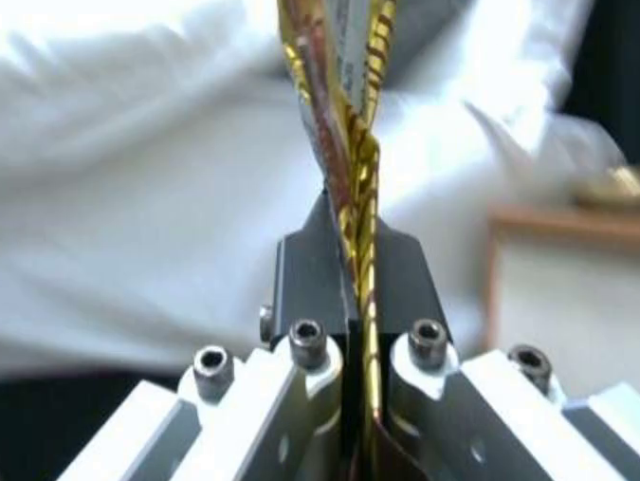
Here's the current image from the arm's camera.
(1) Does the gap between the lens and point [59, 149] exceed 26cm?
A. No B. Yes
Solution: B. Yes
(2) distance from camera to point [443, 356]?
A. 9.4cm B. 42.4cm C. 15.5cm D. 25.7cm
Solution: A. 9.4cm
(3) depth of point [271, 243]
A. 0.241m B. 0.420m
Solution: B. 0.420m
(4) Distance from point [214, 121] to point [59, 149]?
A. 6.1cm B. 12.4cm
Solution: B. 12.4cm
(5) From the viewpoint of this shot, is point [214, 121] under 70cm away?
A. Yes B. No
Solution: A. Yes
